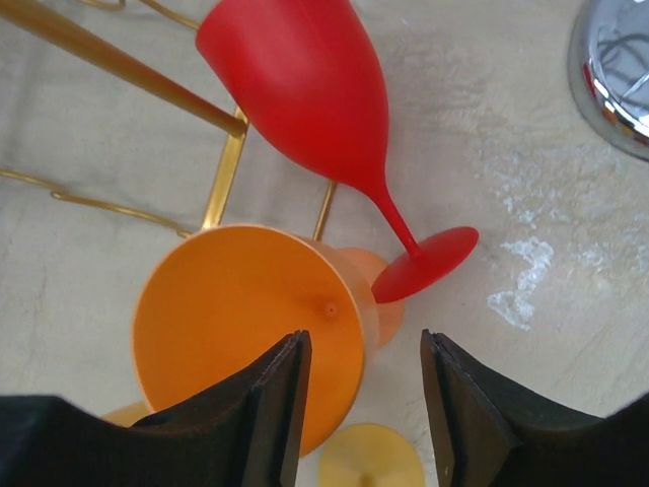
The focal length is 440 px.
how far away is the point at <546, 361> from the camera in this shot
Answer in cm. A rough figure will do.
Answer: Somewhere near 27 centimeters.
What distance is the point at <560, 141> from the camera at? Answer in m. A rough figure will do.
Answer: Somewhere near 0.27 meters.
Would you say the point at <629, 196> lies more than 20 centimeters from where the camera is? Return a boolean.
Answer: True
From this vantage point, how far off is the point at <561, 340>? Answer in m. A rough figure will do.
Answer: The camera is 0.27 meters from the point at <561, 340>.
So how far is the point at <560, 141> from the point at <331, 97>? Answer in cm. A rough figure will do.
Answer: Estimated: 16 centimeters.
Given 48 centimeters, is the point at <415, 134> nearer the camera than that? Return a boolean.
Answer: True
